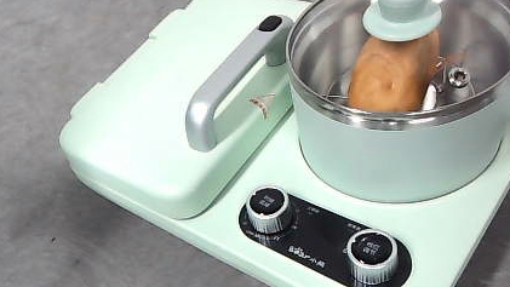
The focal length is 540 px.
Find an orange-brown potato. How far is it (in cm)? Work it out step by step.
Pixel: (394, 73)
Edges: (353, 70), (436, 70)
Size in the image = 436 - 353 = 83 px
True size ≈ 6.0 cm
Depth = focal length · true size / size in the image = 540 · 6.0 / 83 = 39.0 cm
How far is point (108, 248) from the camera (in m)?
0.519
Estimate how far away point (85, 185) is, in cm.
57.6
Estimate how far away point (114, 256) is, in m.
0.512
